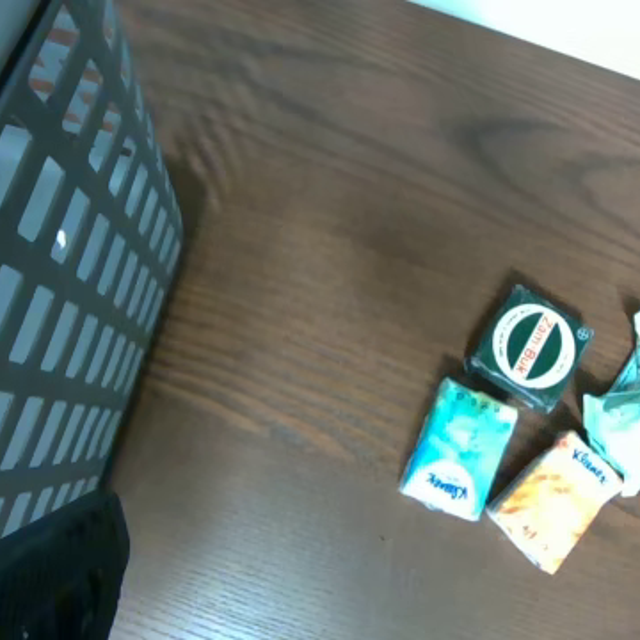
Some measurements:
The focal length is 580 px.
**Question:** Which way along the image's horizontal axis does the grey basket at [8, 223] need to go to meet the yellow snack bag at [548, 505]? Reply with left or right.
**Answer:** Right

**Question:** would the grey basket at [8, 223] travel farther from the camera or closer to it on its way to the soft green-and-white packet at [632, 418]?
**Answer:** Farther

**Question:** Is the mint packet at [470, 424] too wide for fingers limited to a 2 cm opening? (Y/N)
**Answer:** Y

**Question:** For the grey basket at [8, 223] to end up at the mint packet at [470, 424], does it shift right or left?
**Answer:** Right

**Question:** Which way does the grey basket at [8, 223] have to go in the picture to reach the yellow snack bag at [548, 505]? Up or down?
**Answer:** Down

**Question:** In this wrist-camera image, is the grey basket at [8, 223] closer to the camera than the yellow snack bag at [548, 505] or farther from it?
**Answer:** Closer

